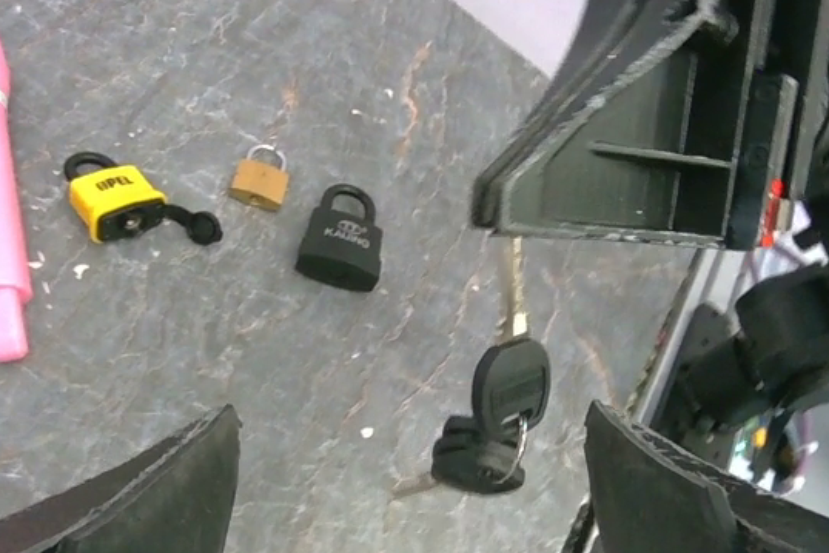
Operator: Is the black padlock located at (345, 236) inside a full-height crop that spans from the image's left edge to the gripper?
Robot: yes
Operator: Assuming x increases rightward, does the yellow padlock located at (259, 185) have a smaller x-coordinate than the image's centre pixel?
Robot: yes
